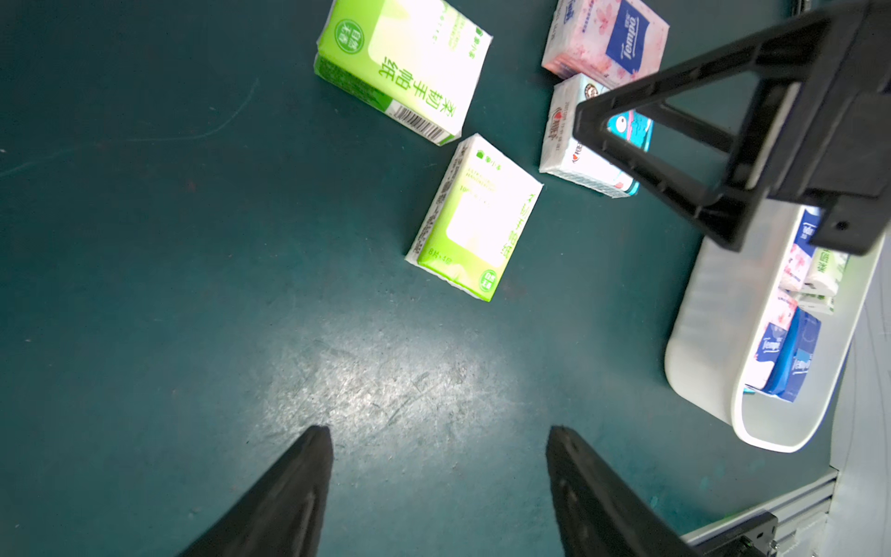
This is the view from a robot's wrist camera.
1. With a gradient filter shading the upper part of the frame, which of the pink packet at <608, 37> or the green packet at <484, 202> receives heavier shading?
The pink packet
2. From which side should air be blown at the pink packet at <608, 37> to move it toward the photo's middle, right or left?
Right
